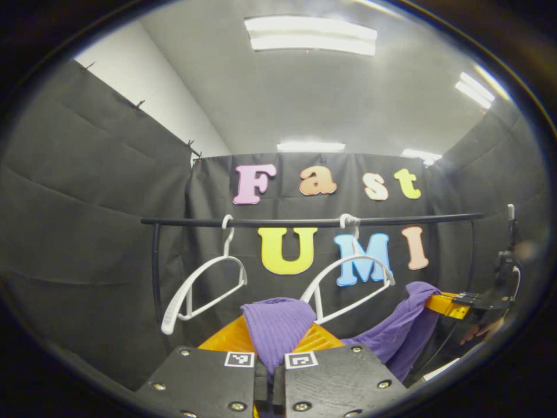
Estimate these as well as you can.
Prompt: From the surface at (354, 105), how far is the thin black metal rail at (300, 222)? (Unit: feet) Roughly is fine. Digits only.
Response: 8

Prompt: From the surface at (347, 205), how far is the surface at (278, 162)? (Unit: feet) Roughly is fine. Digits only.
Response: 2

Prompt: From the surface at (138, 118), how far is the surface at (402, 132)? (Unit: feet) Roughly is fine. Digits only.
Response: 10

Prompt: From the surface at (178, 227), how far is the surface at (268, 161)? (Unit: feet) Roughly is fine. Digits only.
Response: 3

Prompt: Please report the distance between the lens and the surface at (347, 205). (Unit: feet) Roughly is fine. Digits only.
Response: 4

